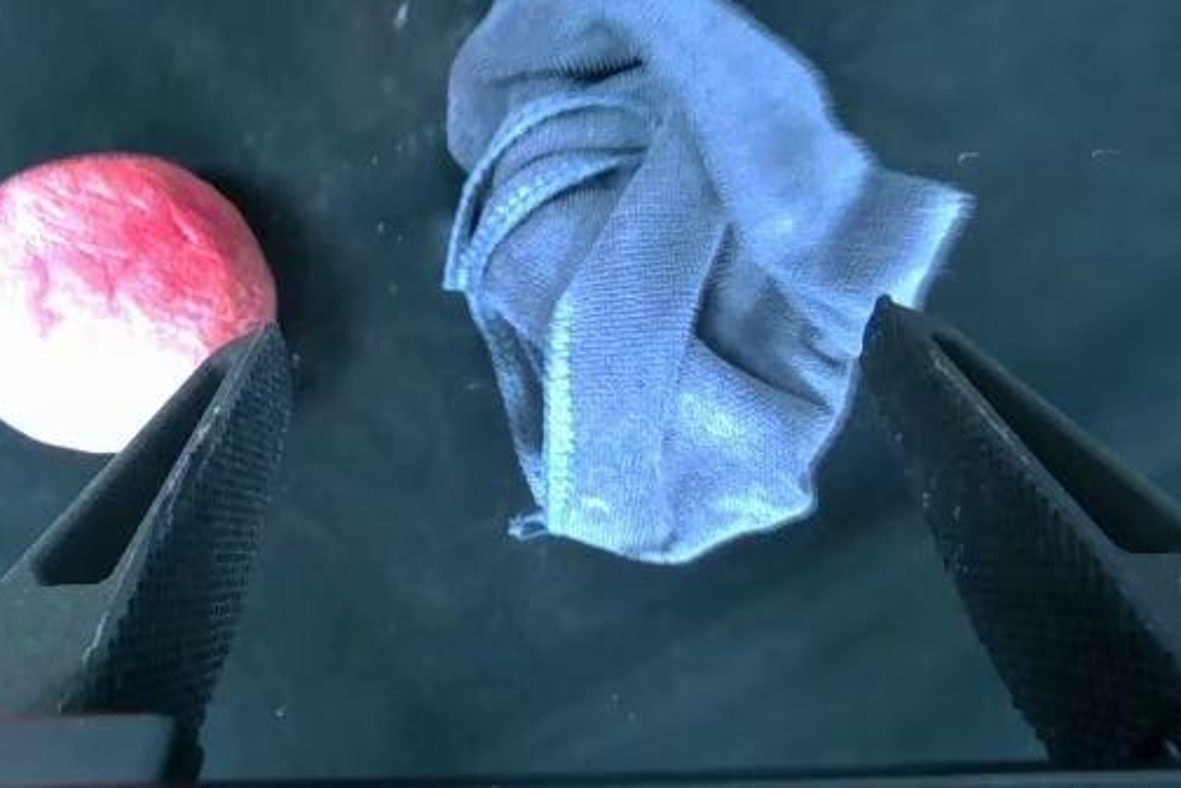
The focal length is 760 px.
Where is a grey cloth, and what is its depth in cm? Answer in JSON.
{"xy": [687, 233], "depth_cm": 15.8}
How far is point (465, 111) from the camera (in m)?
0.179
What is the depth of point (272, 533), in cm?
22.7
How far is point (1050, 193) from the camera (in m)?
0.221
